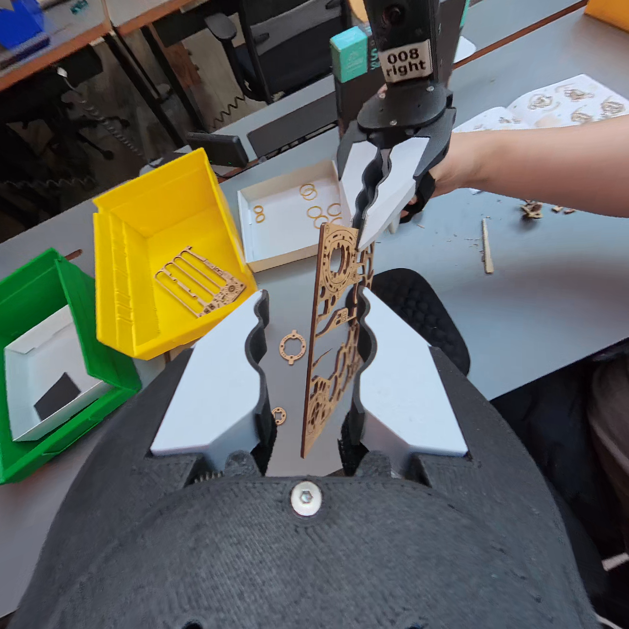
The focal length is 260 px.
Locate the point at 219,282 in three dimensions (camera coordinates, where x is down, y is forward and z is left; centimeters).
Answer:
(-5.7, 46.5, 16.8)

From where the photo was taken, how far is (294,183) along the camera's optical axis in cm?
50.7

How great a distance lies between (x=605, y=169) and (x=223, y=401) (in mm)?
387

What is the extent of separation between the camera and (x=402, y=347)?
92 millimetres

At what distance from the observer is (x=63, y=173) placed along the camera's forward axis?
205.7 centimetres

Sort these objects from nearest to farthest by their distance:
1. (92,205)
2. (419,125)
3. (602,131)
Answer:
(419,125) < (602,131) < (92,205)

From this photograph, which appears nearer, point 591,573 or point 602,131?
point 602,131

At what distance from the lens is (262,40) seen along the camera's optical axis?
108.7 cm

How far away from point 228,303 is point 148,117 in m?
2.68

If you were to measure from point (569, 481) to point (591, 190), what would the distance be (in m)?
0.39

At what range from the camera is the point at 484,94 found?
1.675 feet

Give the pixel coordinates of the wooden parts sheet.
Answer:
(335,337)

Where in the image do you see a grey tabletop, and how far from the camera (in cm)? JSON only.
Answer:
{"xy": [460, 288], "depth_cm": 38.0}

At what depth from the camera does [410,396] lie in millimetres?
74

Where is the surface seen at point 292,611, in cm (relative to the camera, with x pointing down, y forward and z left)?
(4.3, 3.8, 0.3)

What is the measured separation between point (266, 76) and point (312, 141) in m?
0.94

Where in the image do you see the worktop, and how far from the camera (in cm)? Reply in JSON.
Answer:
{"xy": [510, 306], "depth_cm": 35.8}

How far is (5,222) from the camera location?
2018mm

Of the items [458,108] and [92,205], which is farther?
[92,205]

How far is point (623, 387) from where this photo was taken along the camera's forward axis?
1.178ft
